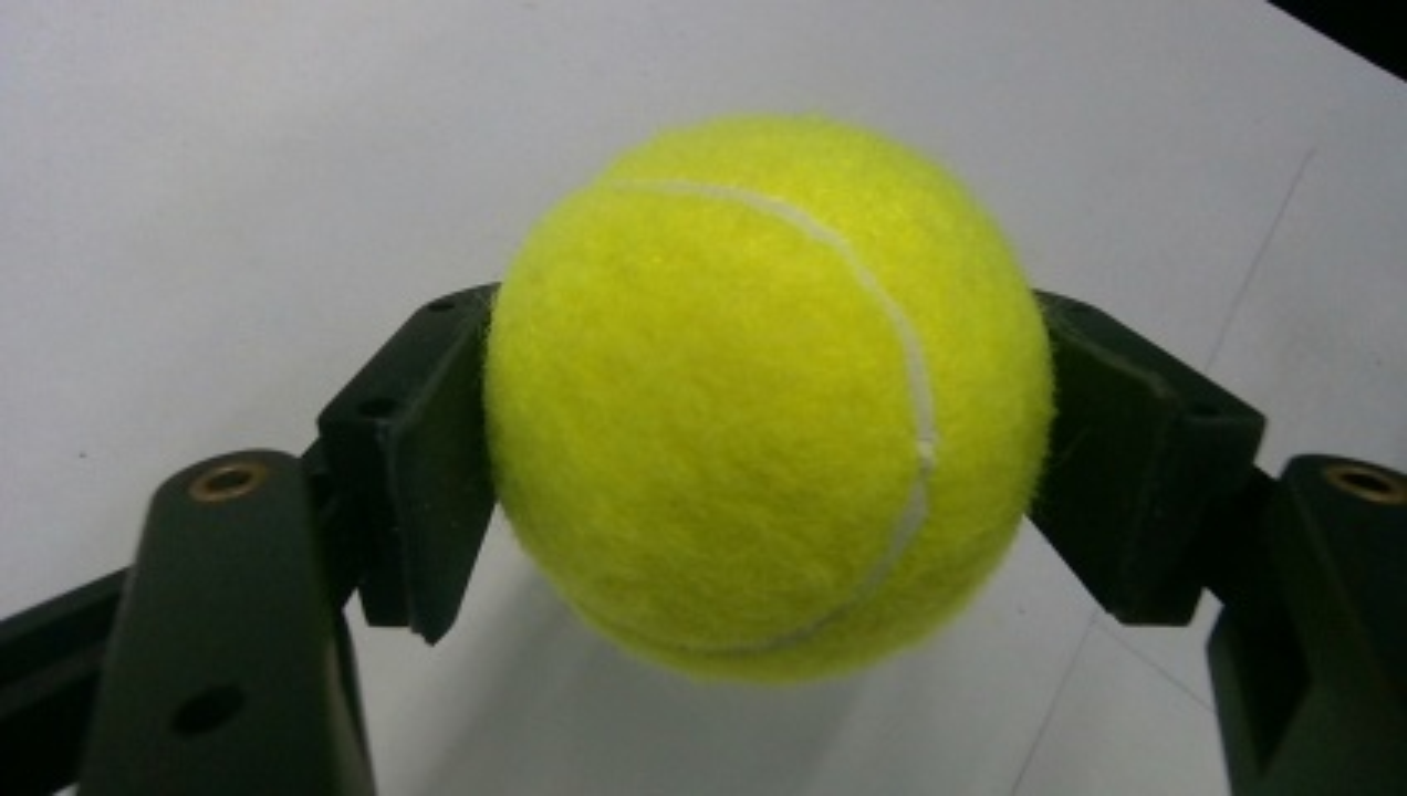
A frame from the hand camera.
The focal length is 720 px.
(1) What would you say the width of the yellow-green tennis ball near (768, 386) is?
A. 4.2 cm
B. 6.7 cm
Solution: B.
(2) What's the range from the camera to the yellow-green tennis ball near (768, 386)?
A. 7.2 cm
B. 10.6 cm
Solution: A.
